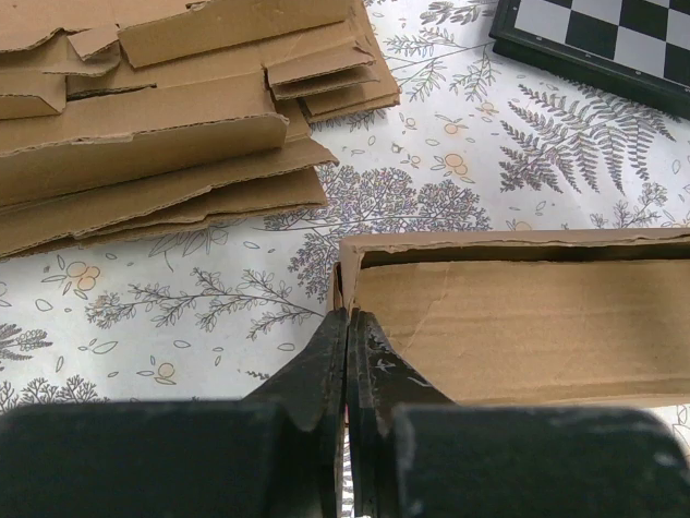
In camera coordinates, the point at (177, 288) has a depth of 24.5 cm.
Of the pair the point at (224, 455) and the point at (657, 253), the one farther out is the point at (657, 253).
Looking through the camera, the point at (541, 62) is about 32.0 cm away.
